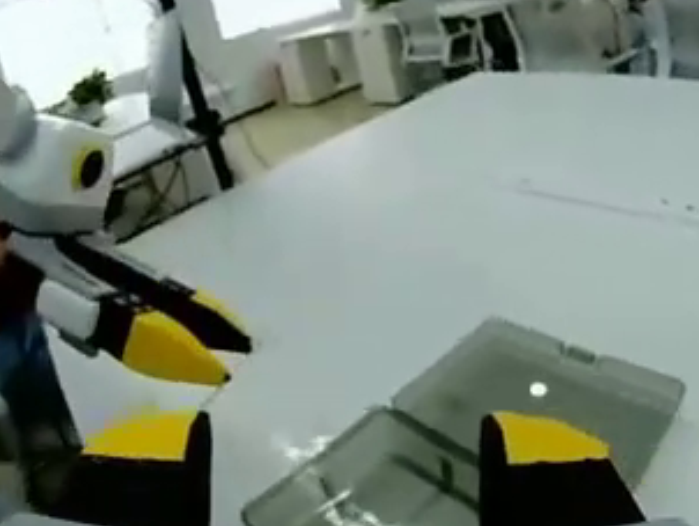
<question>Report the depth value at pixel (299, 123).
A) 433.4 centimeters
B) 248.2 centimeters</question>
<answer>A)</answer>
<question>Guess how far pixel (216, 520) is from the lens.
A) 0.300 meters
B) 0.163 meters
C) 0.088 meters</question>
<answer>A)</answer>
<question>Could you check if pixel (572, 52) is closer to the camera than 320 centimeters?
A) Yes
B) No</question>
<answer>A)</answer>
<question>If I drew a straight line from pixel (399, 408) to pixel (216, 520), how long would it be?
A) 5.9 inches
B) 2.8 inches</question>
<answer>A)</answer>
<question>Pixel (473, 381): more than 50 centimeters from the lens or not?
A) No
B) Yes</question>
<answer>A)</answer>
